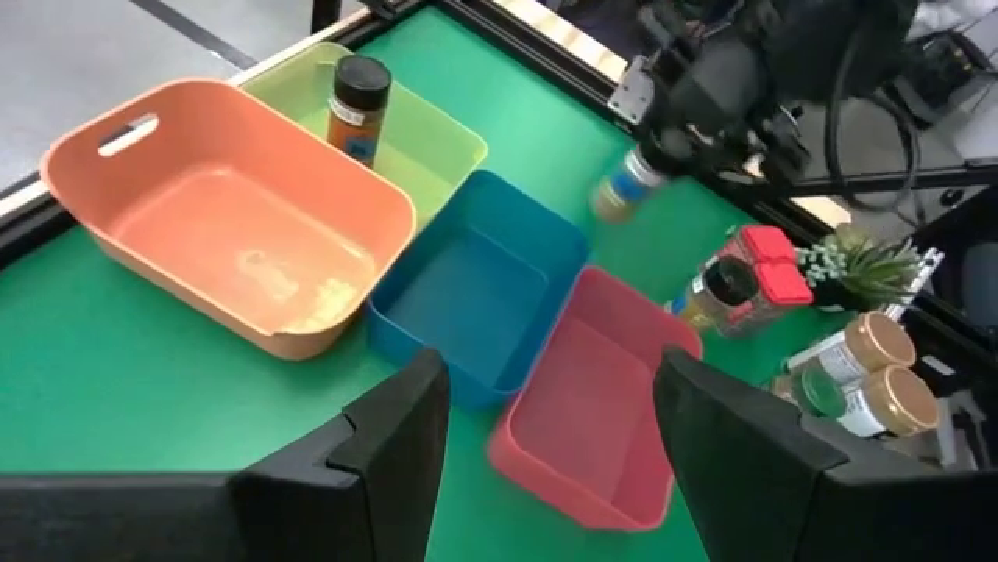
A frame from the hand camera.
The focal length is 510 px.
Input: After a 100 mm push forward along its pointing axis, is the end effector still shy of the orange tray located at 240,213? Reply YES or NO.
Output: YES
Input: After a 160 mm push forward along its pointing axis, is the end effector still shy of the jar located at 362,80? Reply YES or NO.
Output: YES
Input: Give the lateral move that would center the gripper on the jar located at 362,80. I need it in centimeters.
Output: left: 12.3 cm
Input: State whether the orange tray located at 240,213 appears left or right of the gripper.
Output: left
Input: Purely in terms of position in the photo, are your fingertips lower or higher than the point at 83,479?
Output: higher
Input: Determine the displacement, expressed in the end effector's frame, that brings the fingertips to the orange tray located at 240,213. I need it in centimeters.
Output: left: 22.7 cm / down: 2.9 cm / forward: 31.1 cm
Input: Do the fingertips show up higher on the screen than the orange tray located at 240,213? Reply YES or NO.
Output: NO
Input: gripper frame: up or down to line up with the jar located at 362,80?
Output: up
